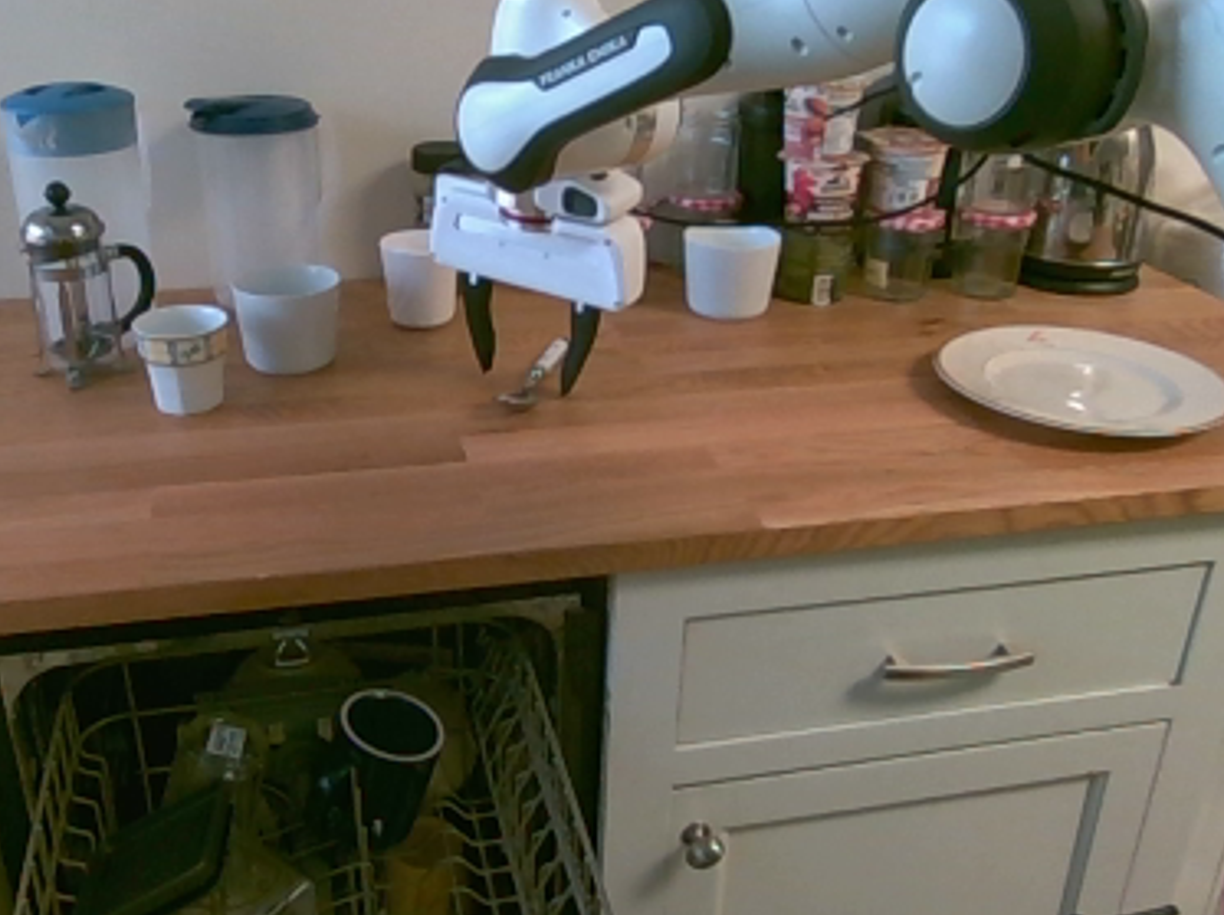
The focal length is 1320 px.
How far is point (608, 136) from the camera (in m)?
0.960
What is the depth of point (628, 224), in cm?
108.7
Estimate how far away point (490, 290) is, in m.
1.183
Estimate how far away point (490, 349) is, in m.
1.214
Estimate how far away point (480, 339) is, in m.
1.204
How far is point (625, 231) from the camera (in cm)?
108.0
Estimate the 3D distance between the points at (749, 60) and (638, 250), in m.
0.302
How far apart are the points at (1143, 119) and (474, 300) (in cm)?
62.1
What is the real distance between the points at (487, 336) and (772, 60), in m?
0.457
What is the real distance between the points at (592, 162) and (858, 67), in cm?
22.6
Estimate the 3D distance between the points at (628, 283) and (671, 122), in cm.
15.0
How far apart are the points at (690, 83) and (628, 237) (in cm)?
26.4
